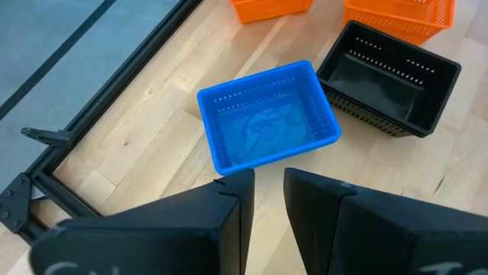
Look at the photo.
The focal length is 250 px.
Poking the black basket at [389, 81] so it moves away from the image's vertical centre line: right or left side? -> left
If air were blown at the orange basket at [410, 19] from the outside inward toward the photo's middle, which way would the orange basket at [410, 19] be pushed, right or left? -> left
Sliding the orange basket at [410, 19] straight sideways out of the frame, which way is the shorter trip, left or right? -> right
